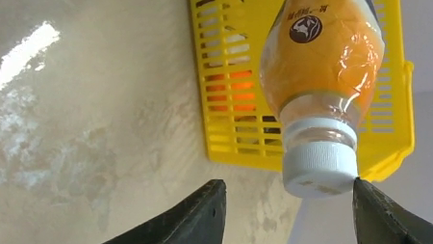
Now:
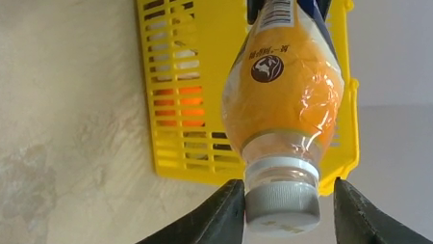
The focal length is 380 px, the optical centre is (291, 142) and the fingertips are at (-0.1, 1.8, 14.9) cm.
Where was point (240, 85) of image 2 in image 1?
[278, 47]
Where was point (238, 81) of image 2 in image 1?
[276, 43]
